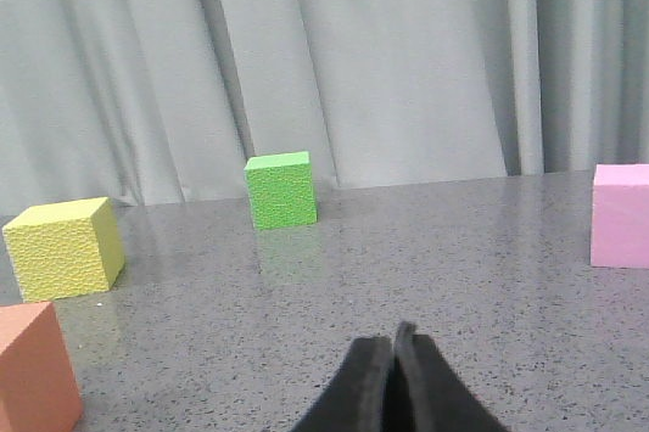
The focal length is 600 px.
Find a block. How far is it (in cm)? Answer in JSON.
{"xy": [66, 252], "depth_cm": 44.3}
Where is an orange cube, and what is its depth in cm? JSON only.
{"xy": [42, 407], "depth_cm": 26.6}
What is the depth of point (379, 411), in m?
0.089
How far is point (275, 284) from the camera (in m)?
0.440
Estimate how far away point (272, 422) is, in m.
0.280
